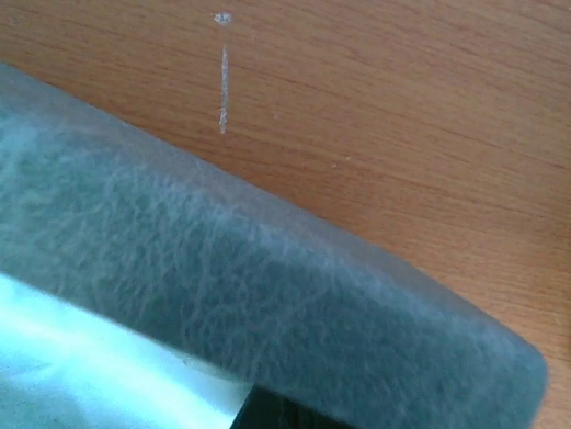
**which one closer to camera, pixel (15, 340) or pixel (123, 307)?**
pixel (123, 307)

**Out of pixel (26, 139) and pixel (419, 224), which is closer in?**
pixel (26, 139)

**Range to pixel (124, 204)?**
7.5 cm

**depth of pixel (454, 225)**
12.9 cm

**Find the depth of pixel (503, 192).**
12.9 cm

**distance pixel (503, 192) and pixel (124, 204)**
10.9 cm

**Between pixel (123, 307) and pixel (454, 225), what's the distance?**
9.8 cm

